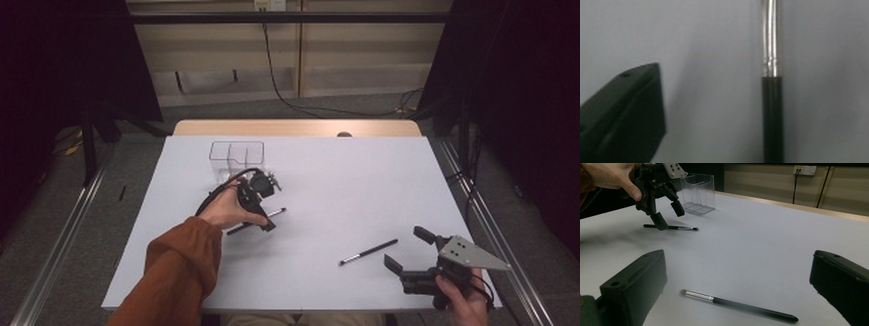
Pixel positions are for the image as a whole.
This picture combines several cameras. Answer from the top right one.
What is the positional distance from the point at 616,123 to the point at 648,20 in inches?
2.35

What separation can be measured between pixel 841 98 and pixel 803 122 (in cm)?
1.7

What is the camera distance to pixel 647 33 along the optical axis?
0.122 meters

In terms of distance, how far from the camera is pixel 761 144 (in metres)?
0.120

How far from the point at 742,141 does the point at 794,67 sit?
1.32 inches

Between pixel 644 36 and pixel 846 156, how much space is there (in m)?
0.087

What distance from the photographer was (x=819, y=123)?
11.8cm

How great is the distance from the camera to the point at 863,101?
0.381ft

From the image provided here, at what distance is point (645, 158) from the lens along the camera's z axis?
0.085 meters

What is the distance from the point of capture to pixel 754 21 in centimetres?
11.8

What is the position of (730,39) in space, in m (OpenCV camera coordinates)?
(0.002, -0.016, 0.119)

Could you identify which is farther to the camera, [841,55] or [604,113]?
[841,55]

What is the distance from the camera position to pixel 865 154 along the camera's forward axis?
117 millimetres

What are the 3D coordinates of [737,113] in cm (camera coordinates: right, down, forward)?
(0.5, 1.2, 12.0)

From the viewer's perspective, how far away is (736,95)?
0.394 ft

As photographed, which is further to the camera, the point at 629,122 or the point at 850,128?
the point at 850,128
